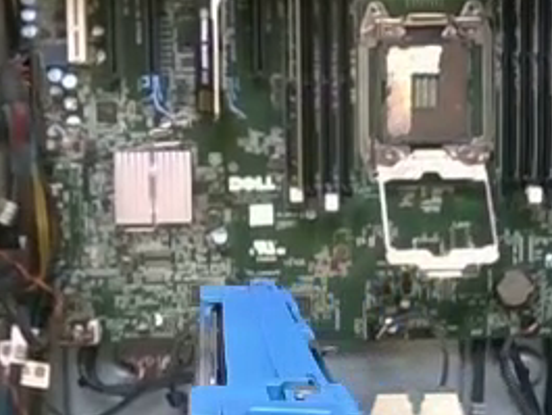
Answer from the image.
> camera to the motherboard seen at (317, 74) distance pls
19.0 inches
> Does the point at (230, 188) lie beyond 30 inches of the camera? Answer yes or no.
No
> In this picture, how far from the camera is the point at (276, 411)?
4.6 inches
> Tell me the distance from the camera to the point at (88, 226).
18.8 inches
